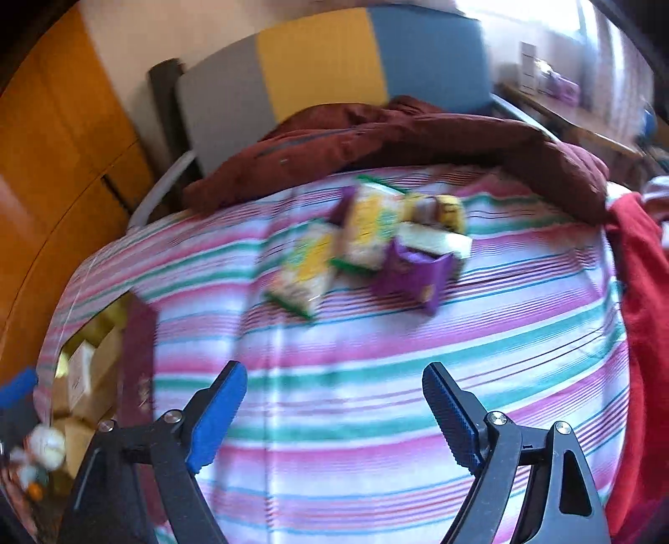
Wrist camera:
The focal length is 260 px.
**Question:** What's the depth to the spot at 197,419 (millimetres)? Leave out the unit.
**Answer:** 68

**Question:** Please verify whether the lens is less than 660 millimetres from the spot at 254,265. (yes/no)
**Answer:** Yes.

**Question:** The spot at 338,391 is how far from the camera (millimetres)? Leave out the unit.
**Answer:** 188

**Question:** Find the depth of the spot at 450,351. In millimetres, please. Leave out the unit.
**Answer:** 189

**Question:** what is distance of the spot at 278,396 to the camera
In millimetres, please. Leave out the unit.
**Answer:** 193

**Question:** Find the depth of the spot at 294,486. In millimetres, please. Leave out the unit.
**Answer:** 149

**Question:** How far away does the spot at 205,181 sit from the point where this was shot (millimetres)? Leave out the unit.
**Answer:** 325

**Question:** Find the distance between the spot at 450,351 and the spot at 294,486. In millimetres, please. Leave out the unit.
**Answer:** 161

